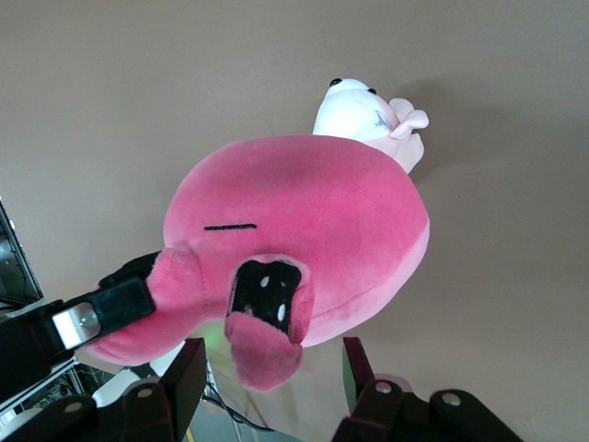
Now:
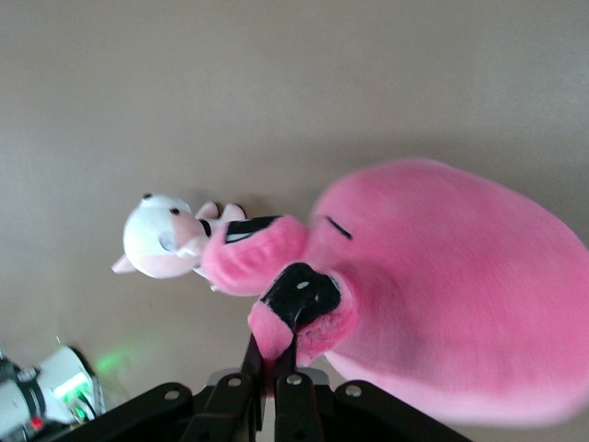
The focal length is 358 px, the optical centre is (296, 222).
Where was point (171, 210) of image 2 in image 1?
[370, 91]
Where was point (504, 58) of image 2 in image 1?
out of view
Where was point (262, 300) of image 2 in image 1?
moved
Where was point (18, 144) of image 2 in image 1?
[83, 117]
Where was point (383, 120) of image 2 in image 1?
out of view
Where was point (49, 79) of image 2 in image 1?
[121, 26]
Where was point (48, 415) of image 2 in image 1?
hidden
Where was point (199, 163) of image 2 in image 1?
[342, 64]
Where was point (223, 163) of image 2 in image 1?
[377, 54]
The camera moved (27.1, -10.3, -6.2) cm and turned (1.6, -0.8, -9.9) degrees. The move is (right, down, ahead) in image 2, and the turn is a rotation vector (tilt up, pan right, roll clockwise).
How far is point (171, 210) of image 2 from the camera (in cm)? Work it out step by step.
In image 1: (370, 91)
Lens distortion: small
Corrected for the turn = (370, 91) rotated by (-1.6, 0.8, 9.9) degrees = (395, 117)
Shift in x = 395 - 171 = 224 px
Pixels from centre = 395 - 296 = 99 px
Depth = (focal length · move right - pixels from centre · move ahead) / shift = (358 · 27.1 - 99 · (-6.2)) / 224 = (9701.8 - (-613.8)) / 224 = 10315.6 / 224 = 46.1 cm
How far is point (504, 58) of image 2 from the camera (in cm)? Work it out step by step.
In image 1: out of view, so can't triangulate
Depth ≈ 34.1 cm
